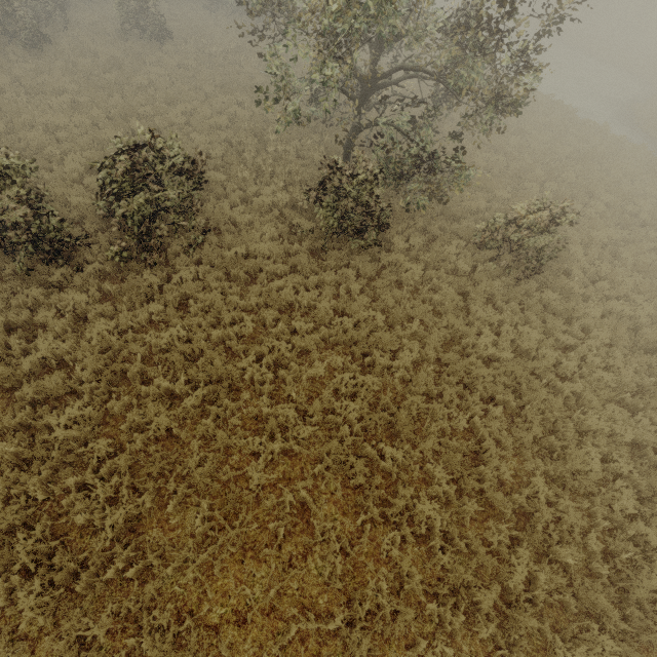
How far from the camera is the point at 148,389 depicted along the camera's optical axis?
22.1 ft

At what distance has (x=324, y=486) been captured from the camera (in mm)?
6426

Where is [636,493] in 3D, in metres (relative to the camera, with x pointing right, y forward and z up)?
(6.71, 7.15, -3.59)

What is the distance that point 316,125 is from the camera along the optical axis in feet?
51.1

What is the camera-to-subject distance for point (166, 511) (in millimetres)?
5793

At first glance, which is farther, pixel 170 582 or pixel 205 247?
pixel 205 247

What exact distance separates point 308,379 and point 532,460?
5.30m

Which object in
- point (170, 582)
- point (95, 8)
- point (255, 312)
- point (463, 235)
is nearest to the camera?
point (170, 582)

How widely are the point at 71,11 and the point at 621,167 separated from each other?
34.1 m

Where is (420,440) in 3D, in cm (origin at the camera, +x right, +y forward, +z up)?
(194, 693, -237)

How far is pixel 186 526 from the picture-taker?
5.71m

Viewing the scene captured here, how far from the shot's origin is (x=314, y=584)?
5.48 meters

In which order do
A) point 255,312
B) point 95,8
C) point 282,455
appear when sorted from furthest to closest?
1. point 95,8
2. point 255,312
3. point 282,455

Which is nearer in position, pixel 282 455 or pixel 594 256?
pixel 282 455

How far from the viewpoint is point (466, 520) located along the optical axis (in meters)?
6.31

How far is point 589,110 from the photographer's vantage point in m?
25.9

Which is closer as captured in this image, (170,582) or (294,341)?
(170,582)

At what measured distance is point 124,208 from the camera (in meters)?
7.35

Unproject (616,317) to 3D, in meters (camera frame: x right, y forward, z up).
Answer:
(9.34, 10.66, 0.35)

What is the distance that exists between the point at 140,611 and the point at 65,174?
12.2 metres

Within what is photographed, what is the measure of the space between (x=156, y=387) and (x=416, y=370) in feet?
19.8

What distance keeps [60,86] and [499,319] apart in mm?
19862

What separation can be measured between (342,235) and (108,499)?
29.8ft
